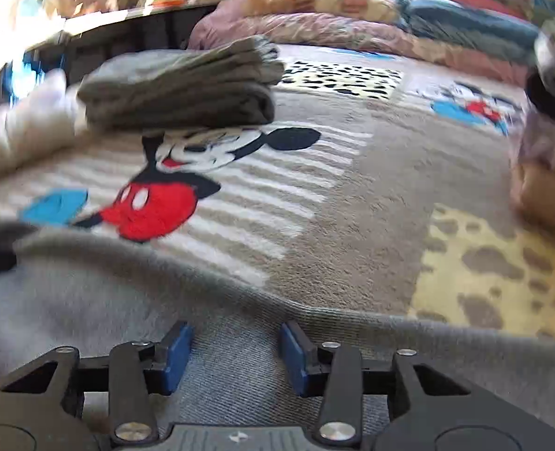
Input: What depth does the camera see the surface at [307, 233] at?
Output: ~22.4 cm
Input: please estimate depth for the surface at [308, 76]
Output: ~61.7 cm
Input: So is the surface at [458, 31] further from the camera than 40 cm, would you say? Answer yes or no.
Output: Yes
Input: what's the real distance the surface at [127, 130] to the surface at [458, 31]
Output: ~97.3 cm
Input: Range to the surface at [225, 199]?
Output: ~25.9 cm
